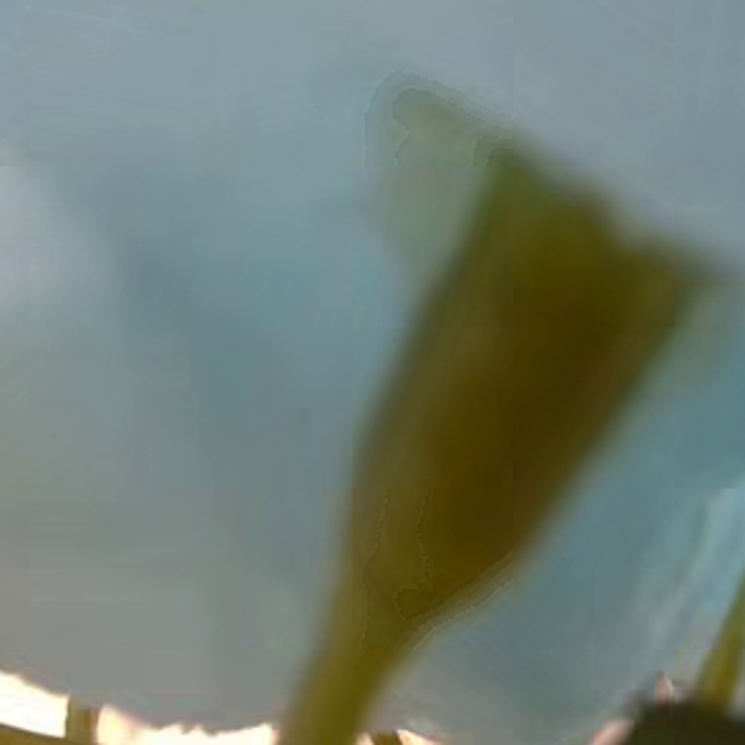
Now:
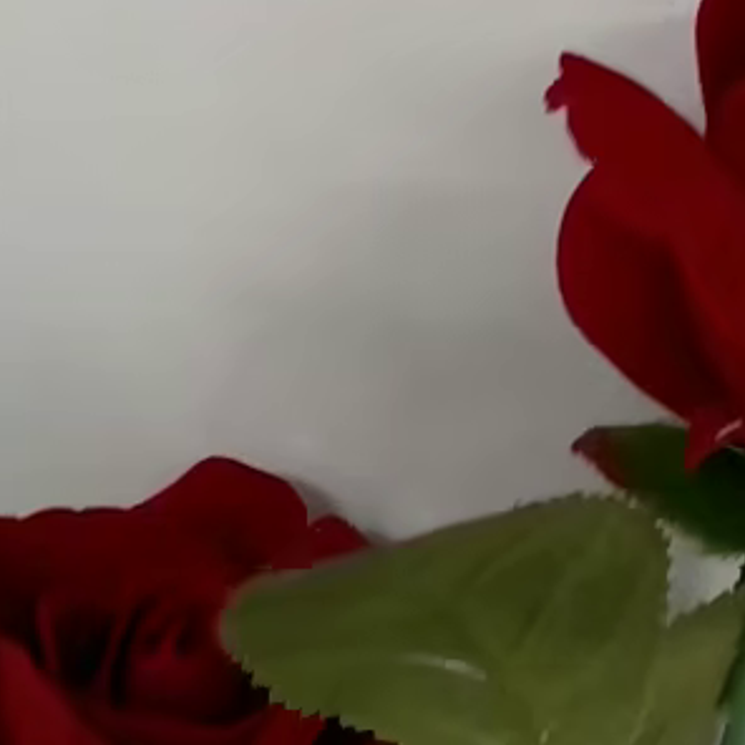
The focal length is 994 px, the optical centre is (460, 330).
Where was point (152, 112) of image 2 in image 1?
out of view
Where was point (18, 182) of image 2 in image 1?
out of view
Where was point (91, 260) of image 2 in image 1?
out of view
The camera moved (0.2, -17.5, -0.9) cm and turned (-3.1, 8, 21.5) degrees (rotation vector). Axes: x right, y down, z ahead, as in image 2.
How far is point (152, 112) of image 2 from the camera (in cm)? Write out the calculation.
Match in image 1: out of view, so can't triangulate
Depth ~ 16.0 cm
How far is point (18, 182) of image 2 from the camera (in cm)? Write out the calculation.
Match in image 1: out of view, so can't triangulate
Depth ~ 16.8 cm
